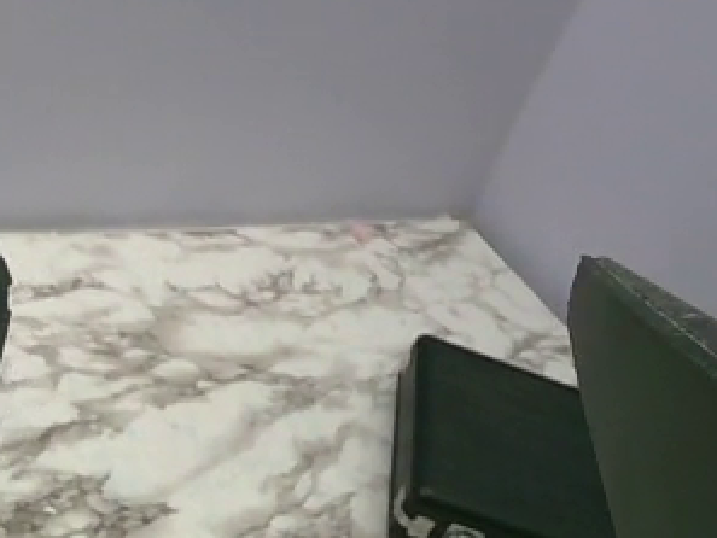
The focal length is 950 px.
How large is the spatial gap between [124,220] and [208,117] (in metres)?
0.14

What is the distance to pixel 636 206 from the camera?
1071 millimetres

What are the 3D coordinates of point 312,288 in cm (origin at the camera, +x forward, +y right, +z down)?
(100.0, -4.8, 1.8)

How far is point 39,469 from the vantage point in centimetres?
69.8

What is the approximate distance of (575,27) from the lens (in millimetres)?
1113

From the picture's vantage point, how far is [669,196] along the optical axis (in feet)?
3.40

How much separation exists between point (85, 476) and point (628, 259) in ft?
2.13

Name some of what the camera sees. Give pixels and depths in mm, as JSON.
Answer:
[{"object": "case", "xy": [496, 447], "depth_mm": 807}]

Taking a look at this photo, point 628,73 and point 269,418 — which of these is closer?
point 269,418

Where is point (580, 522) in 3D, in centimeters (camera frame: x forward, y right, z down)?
(77.4, 17.4, 19.7)

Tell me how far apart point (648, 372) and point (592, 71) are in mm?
1039

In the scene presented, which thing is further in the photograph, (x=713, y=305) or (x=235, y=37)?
(x=713, y=305)

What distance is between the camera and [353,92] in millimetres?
1009

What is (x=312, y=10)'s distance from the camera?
2.972 ft

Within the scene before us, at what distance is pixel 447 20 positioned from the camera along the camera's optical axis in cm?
101.2

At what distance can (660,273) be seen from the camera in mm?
1052

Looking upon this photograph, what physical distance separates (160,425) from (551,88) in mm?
647

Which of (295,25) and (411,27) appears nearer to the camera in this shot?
(295,25)
